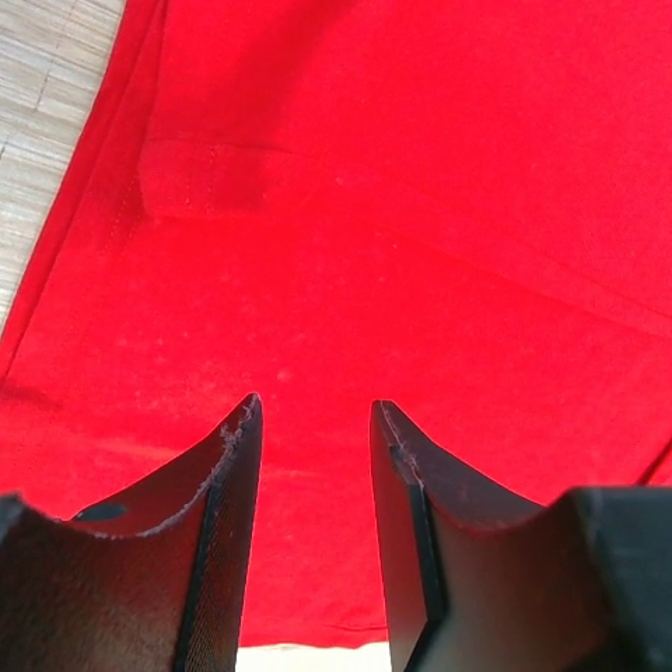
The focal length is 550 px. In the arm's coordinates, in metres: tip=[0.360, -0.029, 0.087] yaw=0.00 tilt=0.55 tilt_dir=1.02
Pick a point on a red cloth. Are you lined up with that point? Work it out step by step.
Red cloth: pixel (487, 216)
Where the gripper would land: (262, 312)
Error right in the picture ≈ 0.094 m
Error up in the picture ≈ 0.032 m
Picture right, in the arm's axes = (cos(yaw), sin(yaw)) = (cos(0.00), sin(0.00)) = (1.000, 0.000)
Picture up, in the arm's axes = (-sin(yaw), cos(yaw)) = (0.000, 1.000)
Move = error right × picture right + error up × picture up = 0.094 × (1.000, 0.000) + 0.032 × (0.000, 1.000) = (0.094, 0.032) m
Target = tip + move = (0.360, -0.029) + (0.094, 0.032) = (0.454, 0.003) m
Distance to move = √(0.094² + 0.032²) = 0.099 m
Lined up (within 0.02 m)? 0.099 ≥ 0.02, so no
